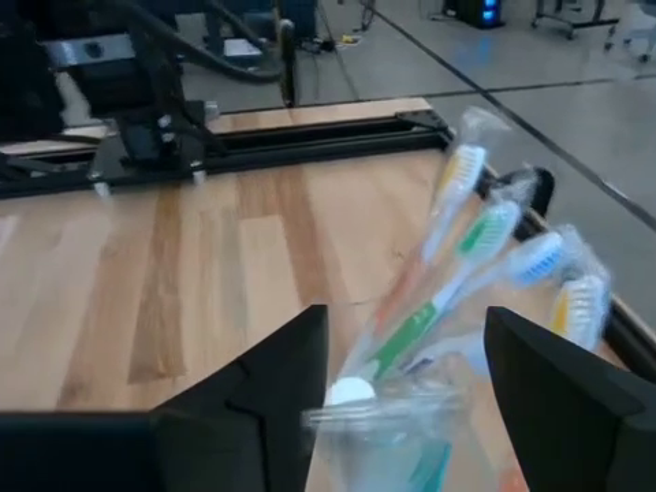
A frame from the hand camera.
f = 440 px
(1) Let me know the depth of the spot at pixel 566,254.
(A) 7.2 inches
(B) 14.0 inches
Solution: A
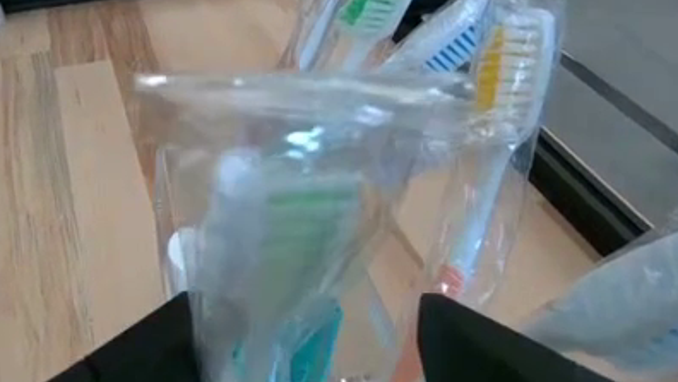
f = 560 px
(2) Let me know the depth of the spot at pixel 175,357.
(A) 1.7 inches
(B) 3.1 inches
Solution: B
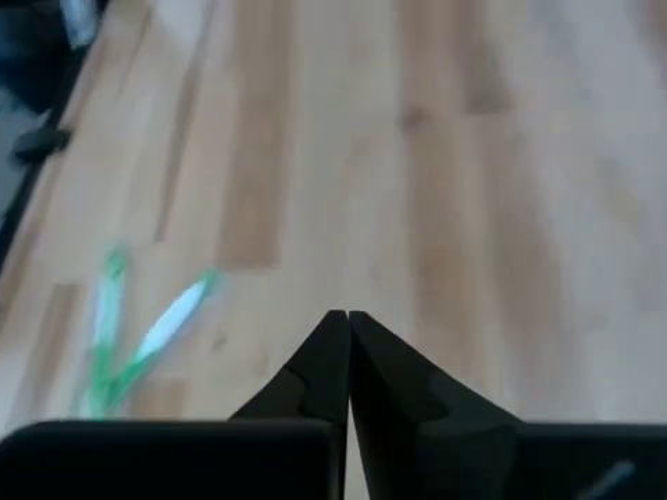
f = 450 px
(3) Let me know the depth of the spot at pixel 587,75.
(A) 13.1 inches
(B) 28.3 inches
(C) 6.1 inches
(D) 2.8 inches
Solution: A
